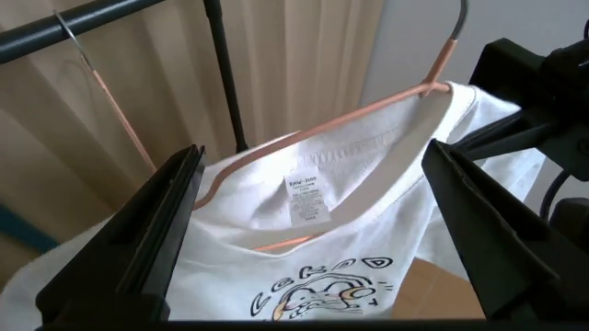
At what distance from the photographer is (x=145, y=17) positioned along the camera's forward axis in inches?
20.97

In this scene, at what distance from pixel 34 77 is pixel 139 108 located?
188 mm

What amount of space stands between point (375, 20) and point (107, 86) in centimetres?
92.2

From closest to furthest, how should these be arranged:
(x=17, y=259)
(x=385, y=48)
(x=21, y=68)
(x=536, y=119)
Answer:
(x=536, y=119) < (x=21, y=68) < (x=17, y=259) < (x=385, y=48)

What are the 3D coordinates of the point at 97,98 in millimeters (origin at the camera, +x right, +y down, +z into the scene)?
(-359, -125, 552)

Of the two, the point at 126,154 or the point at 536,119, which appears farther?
the point at 126,154

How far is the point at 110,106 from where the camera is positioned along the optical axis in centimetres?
58.0

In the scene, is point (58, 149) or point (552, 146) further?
point (58, 149)

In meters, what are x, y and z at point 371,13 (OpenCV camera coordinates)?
(0.281, -0.532, 1.033)

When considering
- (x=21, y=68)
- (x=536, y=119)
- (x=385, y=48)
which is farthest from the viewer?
(x=385, y=48)

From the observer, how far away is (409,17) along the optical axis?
3.309ft

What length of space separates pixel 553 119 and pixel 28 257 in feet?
2.83

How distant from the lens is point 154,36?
56.7 cm

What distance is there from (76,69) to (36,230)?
0.34 metres

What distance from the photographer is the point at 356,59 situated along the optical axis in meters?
1.15

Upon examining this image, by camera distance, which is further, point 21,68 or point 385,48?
point 385,48

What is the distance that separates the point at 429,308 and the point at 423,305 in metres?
0.02

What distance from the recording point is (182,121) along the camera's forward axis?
74.7cm

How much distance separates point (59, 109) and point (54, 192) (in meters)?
0.18

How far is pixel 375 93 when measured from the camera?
4.243 ft

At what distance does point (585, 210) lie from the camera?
46.5cm

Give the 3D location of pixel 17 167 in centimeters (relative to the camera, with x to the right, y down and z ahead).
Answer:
(-46.8, 0.3, 50.9)

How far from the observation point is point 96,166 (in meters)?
0.64
